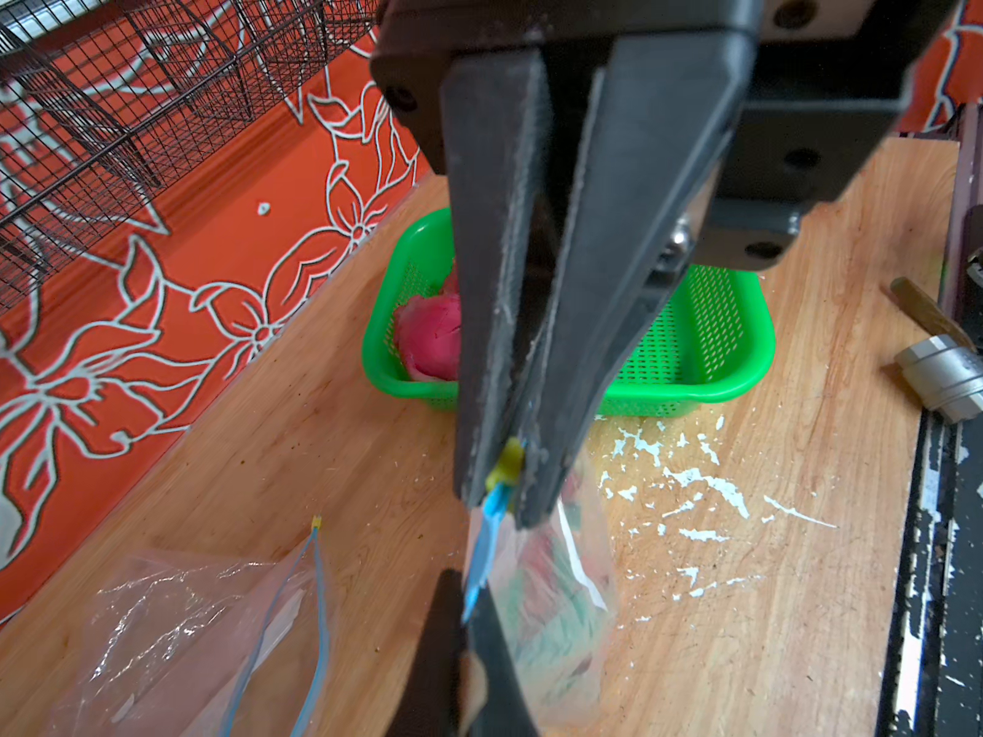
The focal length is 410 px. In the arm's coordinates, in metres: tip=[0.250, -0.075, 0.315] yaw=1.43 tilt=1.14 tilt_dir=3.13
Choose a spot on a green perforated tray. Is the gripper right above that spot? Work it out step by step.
Green perforated tray: at (701, 357)
Spot straight below the gripper: (563, 660)
Error right in the picture ≈ 0.178 m
Error up in the picture ≈ 0.236 m
Picture right, in the arm's axes = (cos(yaw), sin(yaw)) = (cos(1.43), sin(1.43)) = (0.140, 0.990)
Picture up, in the arm's axes = (-sin(yaw), cos(yaw)) = (-0.990, 0.140)
Move = error right × picture right + error up × picture up = 0.178 × (0.140, 0.990) + 0.236 × (-0.990, 0.140) = (-0.209, 0.209) m
New position = tip + move = (0.250, -0.075) + (-0.209, 0.209) = (0.041, 0.134) m
Distance to move = √((-0.209)² + 0.209²) = 0.296 m
Lined up (within 0.02 m)? 0.296 ≥ 0.02, so no
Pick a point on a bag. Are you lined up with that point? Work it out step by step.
Bag: at (206, 648)
Spot straight below the gripper: (563, 660)
Error right in the picture ≈ -0.336 m
Error up in the picture ≈ 0.014 m
Picture right, in the arm's axes = (cos(yaw), sin(yaw)) = (cos(1.43), sin(1.43)) = (0.140, 0.990)
Picture up, in the arm's axes = (-sin(yaw), cos(yaw)) = (-0.990, 0.140)
Move = error right × picture right + error up × picture up = -0.336 × (0.140, 0.990) + 0.014 × (-0.990, 0.140) = (-0.061, -0.331) m
New position = tip + move = (0.250, -0.075) + (-0.061, -0.331) = (0.189, -0.406) m
Distance to move = √((-0.061)² + (-0.331)²) = 0.337 m
Lined up (within 0.02 m)? 0.337 ≥ 0.02, so no
